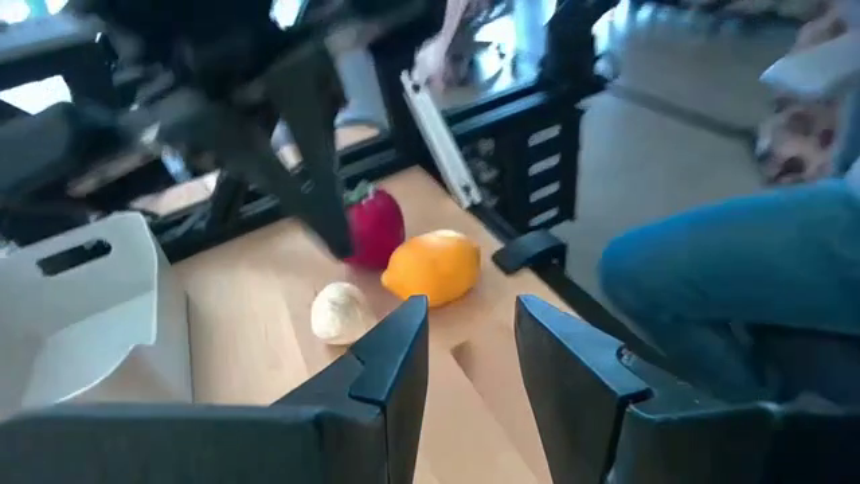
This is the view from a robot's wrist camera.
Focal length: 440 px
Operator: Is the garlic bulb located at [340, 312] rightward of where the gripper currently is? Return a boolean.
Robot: false
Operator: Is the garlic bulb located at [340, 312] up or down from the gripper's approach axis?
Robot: down
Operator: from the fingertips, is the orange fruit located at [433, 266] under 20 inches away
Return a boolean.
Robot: true
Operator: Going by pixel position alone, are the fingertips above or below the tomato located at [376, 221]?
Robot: below
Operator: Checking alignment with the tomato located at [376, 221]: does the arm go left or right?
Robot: left
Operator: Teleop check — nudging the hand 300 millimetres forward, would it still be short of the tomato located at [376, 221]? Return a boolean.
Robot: false
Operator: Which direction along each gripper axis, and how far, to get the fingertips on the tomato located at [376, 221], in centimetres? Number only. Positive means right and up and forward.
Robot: -5.6, -4.4, 23.5
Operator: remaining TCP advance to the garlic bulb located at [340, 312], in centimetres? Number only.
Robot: 16.9
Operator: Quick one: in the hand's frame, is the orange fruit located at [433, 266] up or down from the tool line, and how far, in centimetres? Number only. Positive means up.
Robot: -6.4
